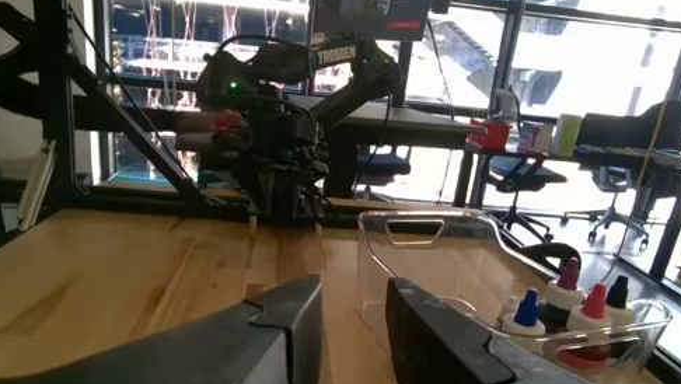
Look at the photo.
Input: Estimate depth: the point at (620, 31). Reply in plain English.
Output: Relative to the camera, the point at (620, 31) sits at a depth of 11.8 ft.
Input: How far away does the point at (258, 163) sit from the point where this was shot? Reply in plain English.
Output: The depth of the point at (258, 163) is 2.1 ft.
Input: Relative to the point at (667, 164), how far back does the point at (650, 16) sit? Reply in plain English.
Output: The depth of the point at (650, 16) exceeds that of the point at (667, 164) by 3.8 ft.
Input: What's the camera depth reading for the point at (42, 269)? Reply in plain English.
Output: The range from the camera to the point at (42, 269) is 1.6 ft.
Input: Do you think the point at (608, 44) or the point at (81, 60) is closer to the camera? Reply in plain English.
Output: The point at (608, 44) and the point at (81, 60) differ in depth, and the closer of them is the point at (81, 60).
